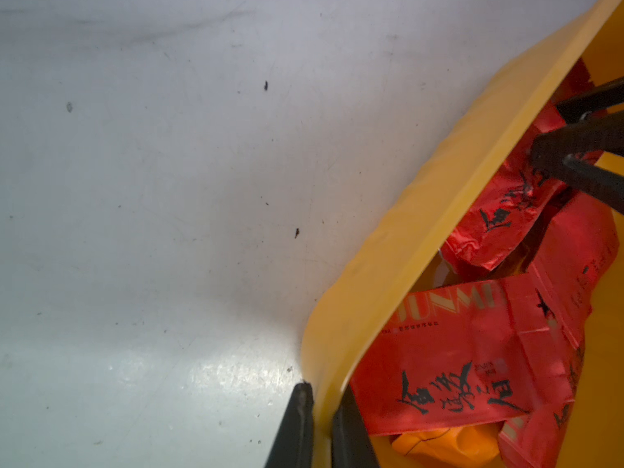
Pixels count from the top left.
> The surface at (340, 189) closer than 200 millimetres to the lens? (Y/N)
Y.
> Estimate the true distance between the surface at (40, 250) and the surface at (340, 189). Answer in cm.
12.3 centimetres.
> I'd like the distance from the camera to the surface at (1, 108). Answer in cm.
9.3 centimetres.
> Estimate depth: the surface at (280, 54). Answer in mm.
120 millimetres.
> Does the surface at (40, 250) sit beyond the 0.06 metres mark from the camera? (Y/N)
Y.
